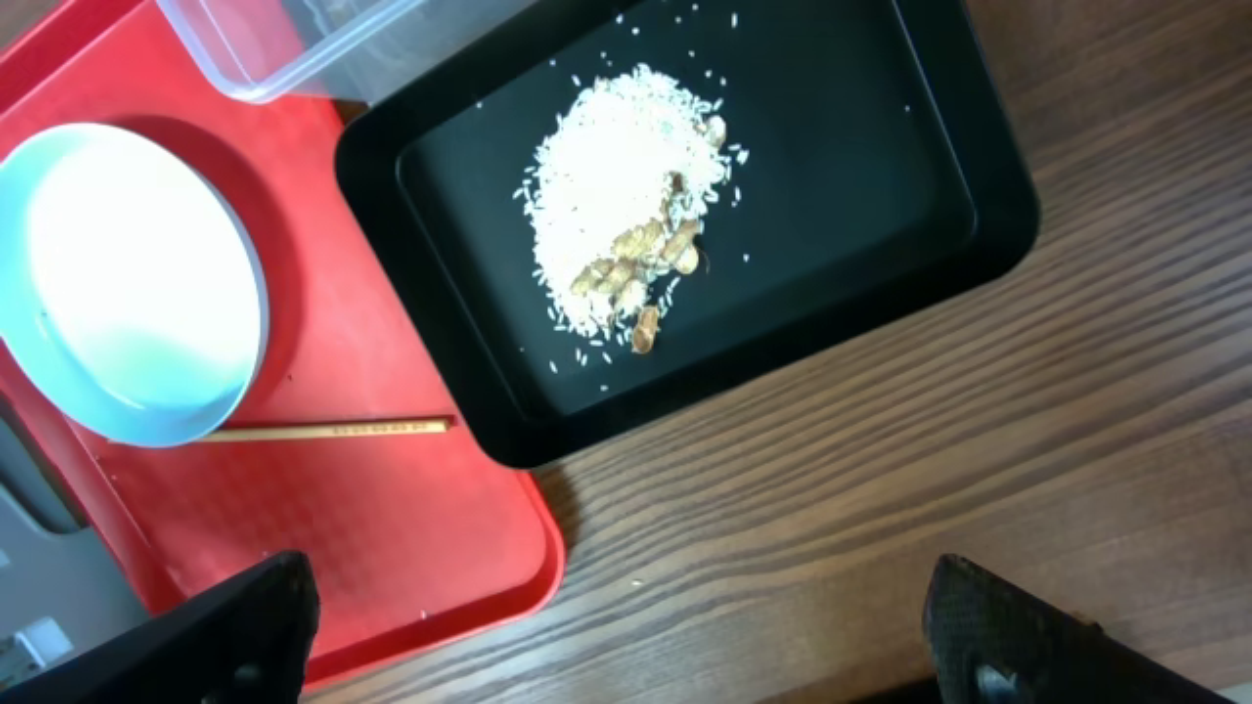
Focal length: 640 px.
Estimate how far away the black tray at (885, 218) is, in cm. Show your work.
True span ≈ 27.0 cm
Edges: (397, 292), (979, 52)
Span in the image = sqrt((979 - 397)^2 + (292 - 52)^2) = 630 px
Distance from the camera = focal length * true span / span in the image = 640 * 27.0 / 630 = 27.4 cm
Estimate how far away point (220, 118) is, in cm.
33.9
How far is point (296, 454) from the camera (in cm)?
38.4
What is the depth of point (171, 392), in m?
0.39
